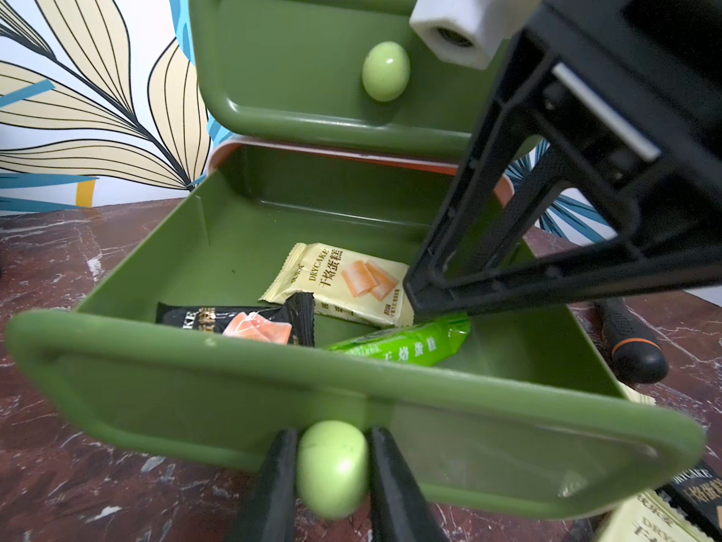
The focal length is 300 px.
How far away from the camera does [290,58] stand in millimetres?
153

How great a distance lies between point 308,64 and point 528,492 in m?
0.20

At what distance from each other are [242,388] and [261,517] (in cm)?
3.0

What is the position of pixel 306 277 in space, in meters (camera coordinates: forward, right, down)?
(0.180, -0.033, 0.004)

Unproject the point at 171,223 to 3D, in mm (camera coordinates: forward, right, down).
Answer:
(152, -101, -23)

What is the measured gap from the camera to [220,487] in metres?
0.16

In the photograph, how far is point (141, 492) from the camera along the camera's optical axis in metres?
0.15

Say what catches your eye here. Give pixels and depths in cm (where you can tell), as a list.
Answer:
- orange ring (631, 340)
- dark green drawer (180, 342): 7.3 cm

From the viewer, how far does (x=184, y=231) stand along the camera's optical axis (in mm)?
164

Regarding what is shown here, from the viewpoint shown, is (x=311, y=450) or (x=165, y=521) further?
(x=165, y=521)

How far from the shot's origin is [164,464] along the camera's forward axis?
0.543ft

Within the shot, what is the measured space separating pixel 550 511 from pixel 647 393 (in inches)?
9.48

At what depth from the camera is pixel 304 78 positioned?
15.8 cm

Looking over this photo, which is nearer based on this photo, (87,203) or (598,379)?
(598,379)

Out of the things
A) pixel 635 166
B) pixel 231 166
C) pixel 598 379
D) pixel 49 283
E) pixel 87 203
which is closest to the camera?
pixel 635 166

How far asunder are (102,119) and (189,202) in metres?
0.36

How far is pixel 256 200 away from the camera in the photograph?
0.24 m

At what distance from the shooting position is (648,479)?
96 millimetres
